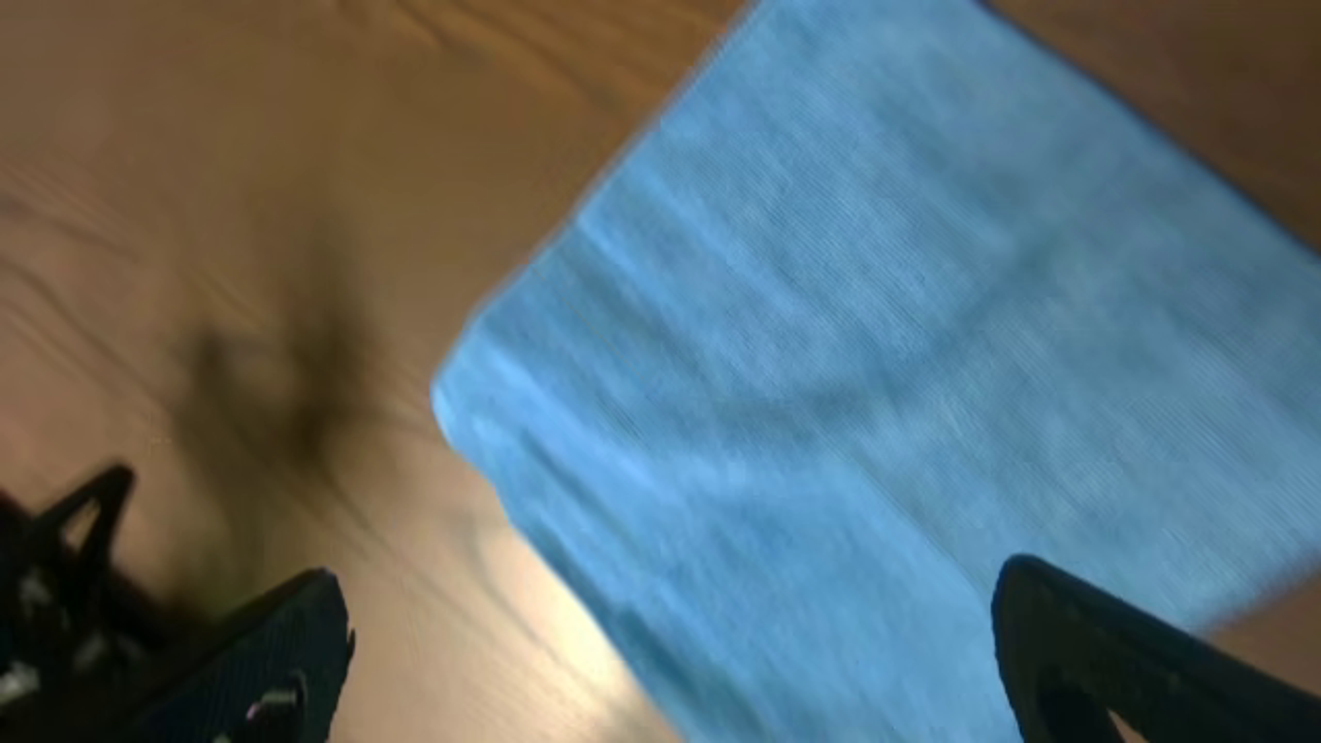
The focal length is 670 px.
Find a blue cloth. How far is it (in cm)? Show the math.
Position in the image: (900, 341)
Endpoints: (657, 702), (1166, 141)
Apparent size = sqrt((1166 - 657)^2 + (702 - 141)^2) = 757 px
Physical size: about 31.4 cm
Depth = focal length * physical size / apparent size = 670 * 31.4 / 757 = 27.8 cm
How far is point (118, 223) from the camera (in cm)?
41.8
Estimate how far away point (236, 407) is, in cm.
39.0
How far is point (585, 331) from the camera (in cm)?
32.1
